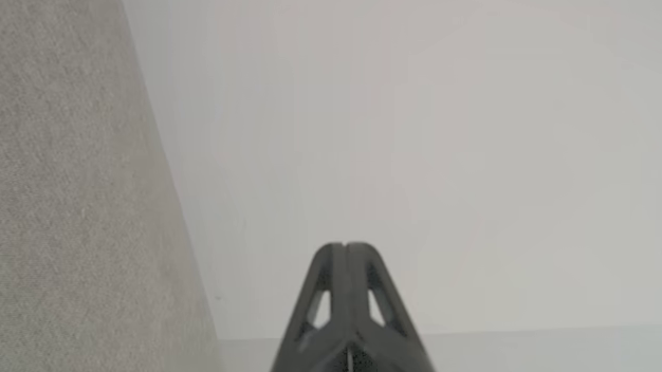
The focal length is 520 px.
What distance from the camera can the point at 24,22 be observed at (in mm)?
252

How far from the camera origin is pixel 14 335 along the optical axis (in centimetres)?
22.9

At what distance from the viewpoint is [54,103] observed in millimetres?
272

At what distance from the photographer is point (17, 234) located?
23.6cm

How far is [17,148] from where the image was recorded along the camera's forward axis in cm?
24.0
